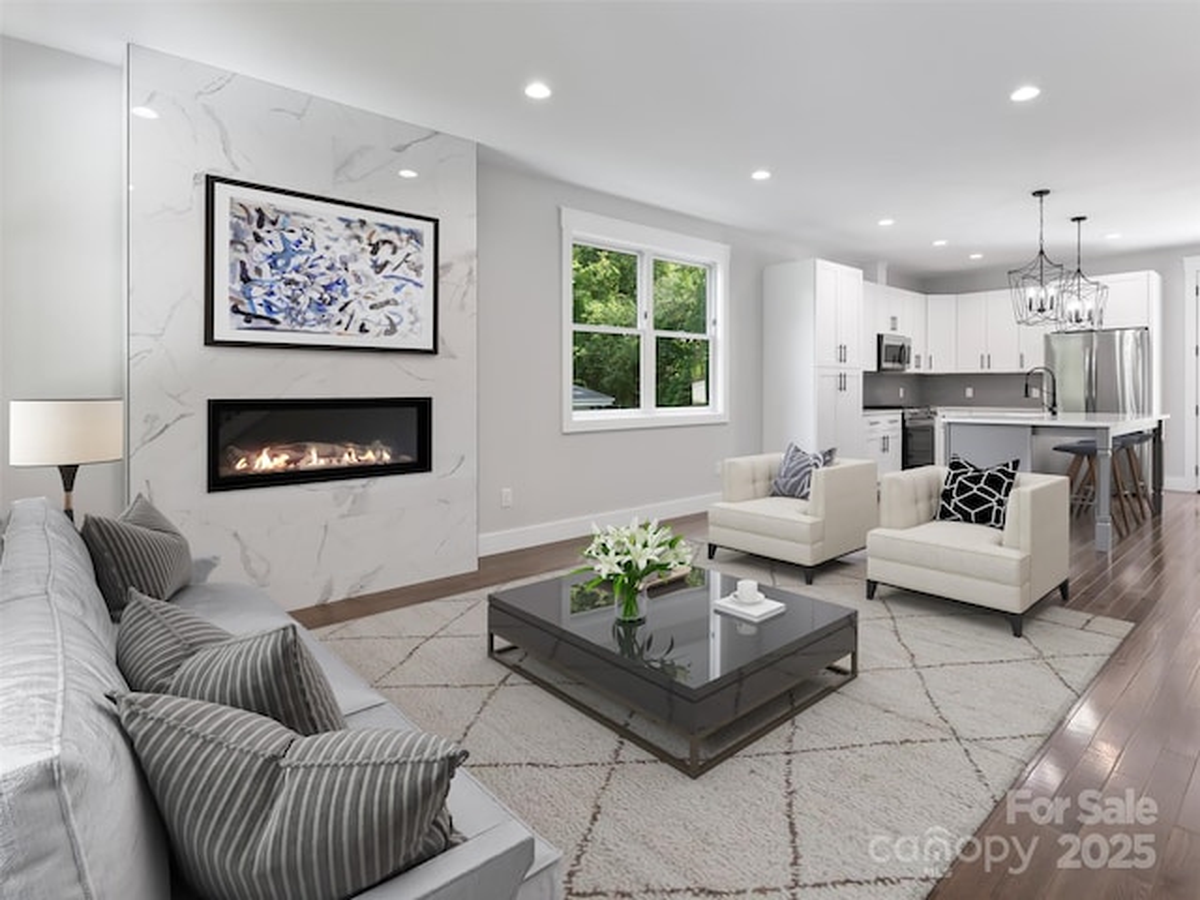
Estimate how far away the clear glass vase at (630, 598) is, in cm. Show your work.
Endpoints: (625, 578), (625, 623)
True size ~ 16.6 cm
Apparent size = 623 - 578 = 45 px
Focal length ~ 690 px
Distance = focal length * true size / apparent size = 690 * 16.6 / 45 = 254.5 cm
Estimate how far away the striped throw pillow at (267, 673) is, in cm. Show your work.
Endpoints: (167, 691), (333, 691)
True size ~ 25.2 cm
Apparent size = 333 - 167 = 166 px
Distance = focal length * true size / apparent size = 690 * 25.2 / 166 = 104.7 cm
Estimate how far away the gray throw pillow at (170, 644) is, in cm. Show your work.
Endpoints: (127, 594), (231, 637)
True size ~ 20.1 cm
Apparent size = sqrt((231 - 127)**2 + (637 - 594)**2) = 113 px
Distance = focal length * true size / apparent size = 690 * 20.1 / 113 = 122.7 cm
